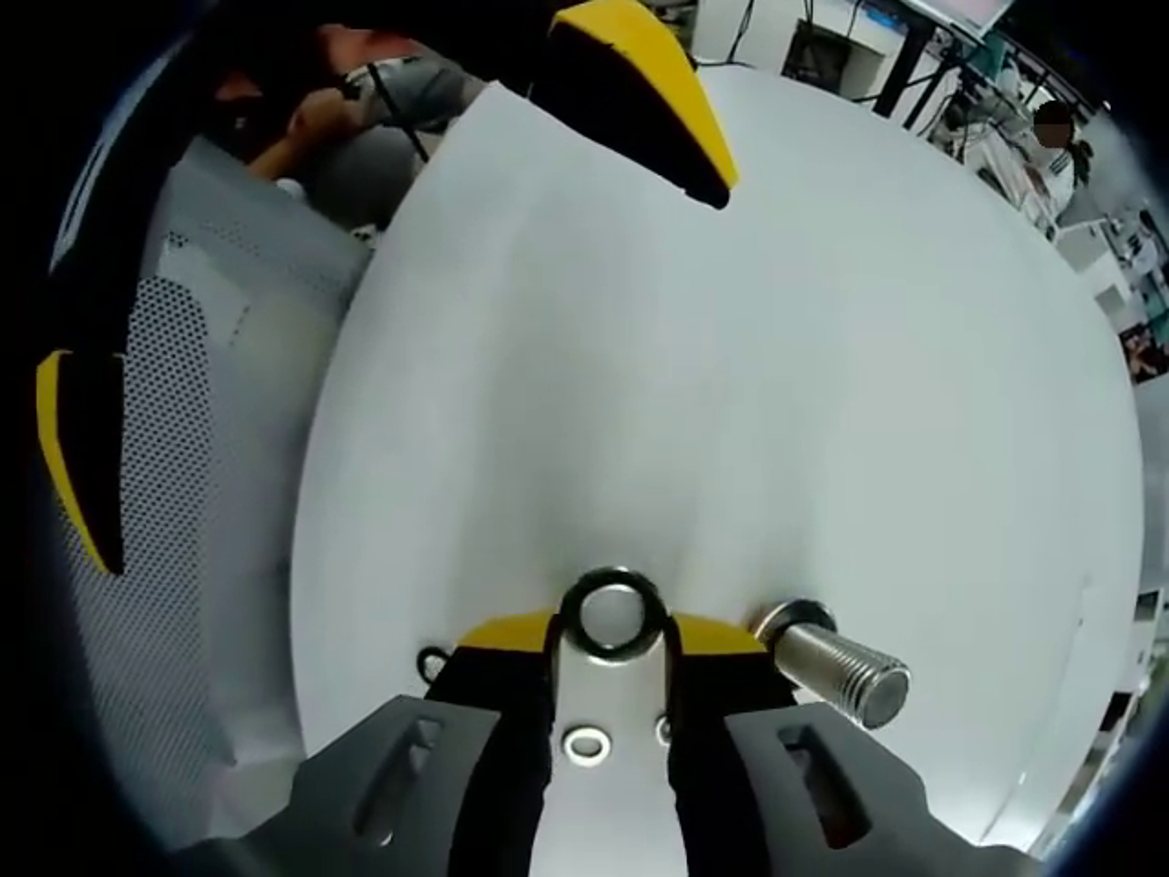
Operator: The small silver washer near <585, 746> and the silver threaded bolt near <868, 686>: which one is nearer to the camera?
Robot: In the comparison between the small silver washer near <585, 746> and the silver threaded bolt near <868, 686>, the closer to the camera is the silver threaded bolt.
